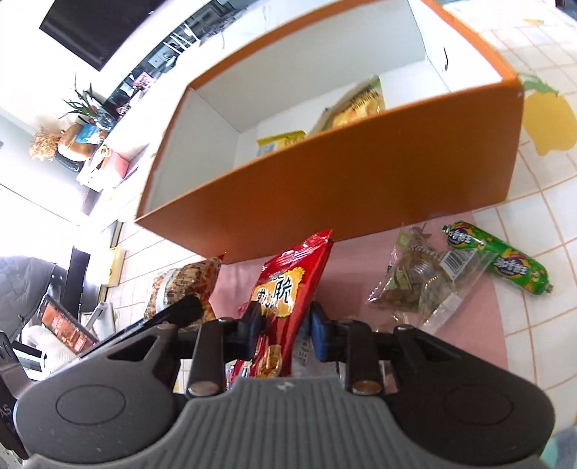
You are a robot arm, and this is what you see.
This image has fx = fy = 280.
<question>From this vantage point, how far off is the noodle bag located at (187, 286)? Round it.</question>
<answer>21 cm</answer>
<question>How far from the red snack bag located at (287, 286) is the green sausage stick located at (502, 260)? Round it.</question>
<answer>15 cm</answer>
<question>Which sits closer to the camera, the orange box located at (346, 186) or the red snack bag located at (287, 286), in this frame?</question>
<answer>the red snack bag</answer>
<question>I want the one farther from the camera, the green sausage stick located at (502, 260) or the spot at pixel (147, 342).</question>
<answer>the green sausage stick located at (502, 260)</answer>
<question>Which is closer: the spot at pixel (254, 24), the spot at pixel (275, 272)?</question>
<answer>the spot at pixel (275, 272)</answer>
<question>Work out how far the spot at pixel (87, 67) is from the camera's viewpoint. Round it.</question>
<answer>138 cm</answer>
